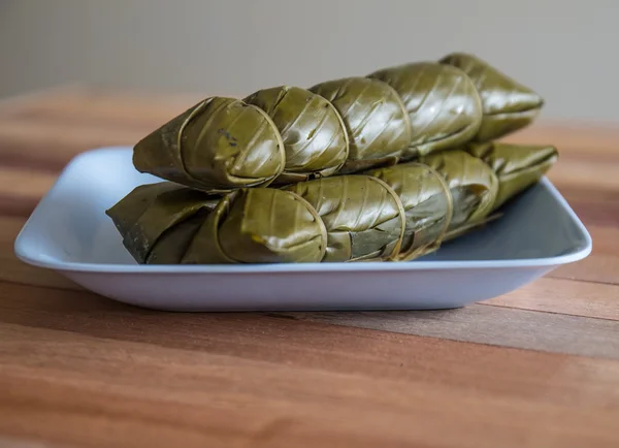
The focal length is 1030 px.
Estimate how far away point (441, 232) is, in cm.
43.6
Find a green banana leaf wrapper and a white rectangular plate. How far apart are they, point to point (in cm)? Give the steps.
Green banana leaf wrapper: pixel (312, 216), depth ≈ 39.2 cm
White rectangular plate: pixel (288, 287), depth ≈ 38.0 cm
Offset in the image plane ≈ 2.8 cm
Depth offset = 39.2 − 38.0 = 1.2 cm
Distance = √(offset in the image plane² + depth offset²) = √(2.8² + 1.2²) = 3.0 cm
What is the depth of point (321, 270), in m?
0.37
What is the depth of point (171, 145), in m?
0.39
